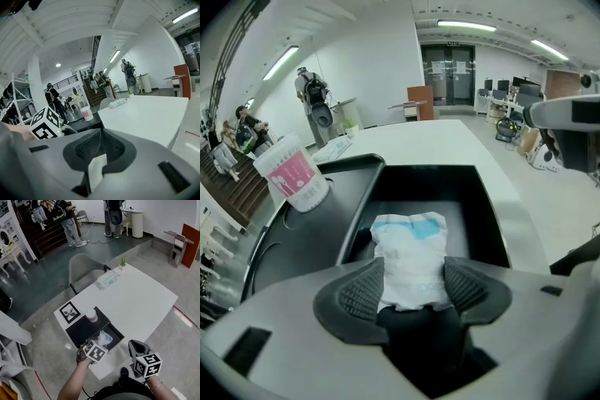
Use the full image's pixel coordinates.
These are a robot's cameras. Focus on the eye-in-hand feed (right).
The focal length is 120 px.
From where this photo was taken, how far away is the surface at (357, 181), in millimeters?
137 mm

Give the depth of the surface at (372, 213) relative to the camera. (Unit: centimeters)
14.8 cm

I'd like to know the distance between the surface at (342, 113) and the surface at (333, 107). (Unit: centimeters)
27.2 cm

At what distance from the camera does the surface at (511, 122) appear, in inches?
57.1 in

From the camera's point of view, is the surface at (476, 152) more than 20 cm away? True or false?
true

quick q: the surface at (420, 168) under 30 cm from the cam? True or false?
true

